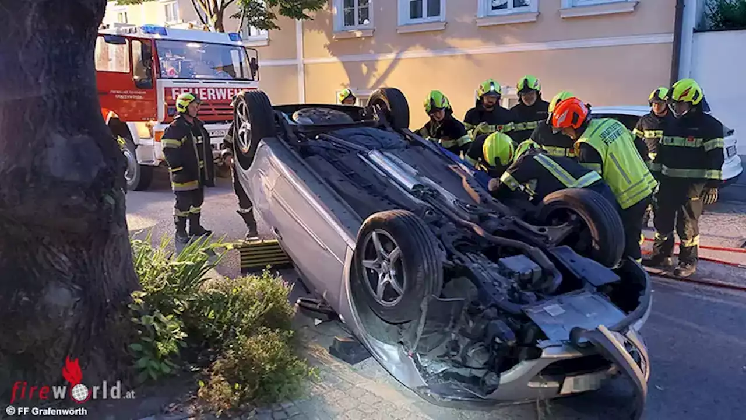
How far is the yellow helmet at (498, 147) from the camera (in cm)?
475.8
